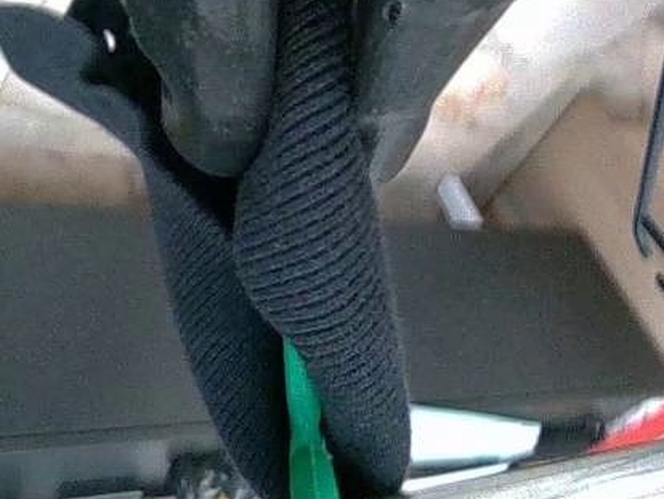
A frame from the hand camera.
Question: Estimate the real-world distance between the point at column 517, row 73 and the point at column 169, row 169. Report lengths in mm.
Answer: 1114 mm

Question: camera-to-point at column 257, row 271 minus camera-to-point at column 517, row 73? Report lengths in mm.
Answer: -1029 mm

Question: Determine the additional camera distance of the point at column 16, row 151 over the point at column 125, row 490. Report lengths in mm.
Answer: 219 mm

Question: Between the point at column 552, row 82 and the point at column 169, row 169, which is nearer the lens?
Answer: the point at column 169, row 169

